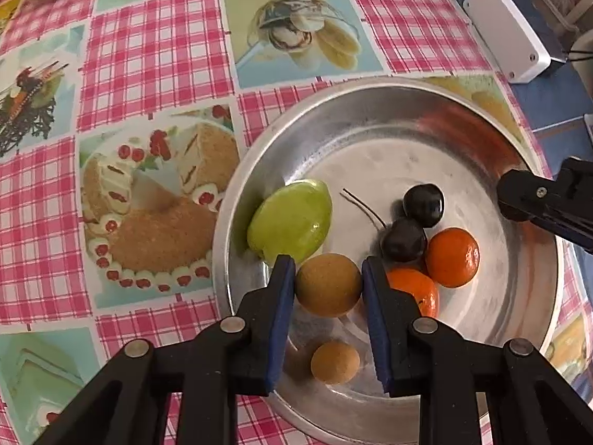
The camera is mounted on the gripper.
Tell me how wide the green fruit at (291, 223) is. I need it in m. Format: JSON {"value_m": 0.036}
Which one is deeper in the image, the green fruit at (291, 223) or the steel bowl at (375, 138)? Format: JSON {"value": "steel bowl"}
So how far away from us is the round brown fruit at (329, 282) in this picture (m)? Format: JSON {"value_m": 0.112}
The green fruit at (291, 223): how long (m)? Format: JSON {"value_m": 0.052}
